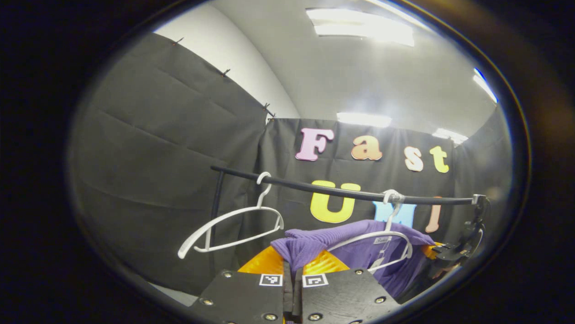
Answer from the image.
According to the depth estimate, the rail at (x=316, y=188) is 290 mm from the camera.
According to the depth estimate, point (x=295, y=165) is 1114 mm from the camera.
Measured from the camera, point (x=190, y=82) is 655 mm away.
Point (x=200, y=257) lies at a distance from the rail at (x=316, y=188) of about 938 mm.
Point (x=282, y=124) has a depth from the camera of 1342 mm.
